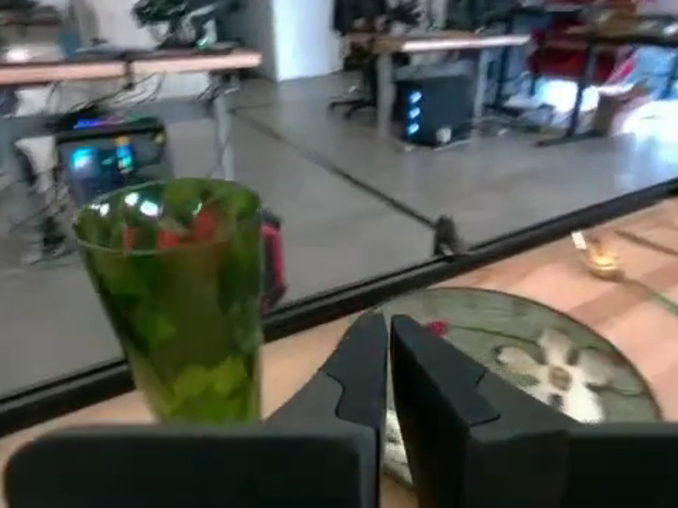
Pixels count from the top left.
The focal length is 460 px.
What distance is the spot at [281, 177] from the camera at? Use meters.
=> Measured from the camera, the spot at [281, 177] is 3.058 meters away.
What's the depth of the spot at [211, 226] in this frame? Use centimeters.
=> Along the camera's viewing axis, the spot at [211, 226] is 24.9 centimeters out.
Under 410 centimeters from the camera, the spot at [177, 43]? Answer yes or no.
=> Yes.
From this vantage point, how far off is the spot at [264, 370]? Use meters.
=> The z-distance from the camera to the spot at [264, 370] is 0.352 meters.
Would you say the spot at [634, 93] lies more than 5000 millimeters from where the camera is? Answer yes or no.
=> No.
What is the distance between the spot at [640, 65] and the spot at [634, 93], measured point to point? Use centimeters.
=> The real-world distance between the spot at [640, 65] and the spot at [634, 93] is approximately 19.9 centimeters.
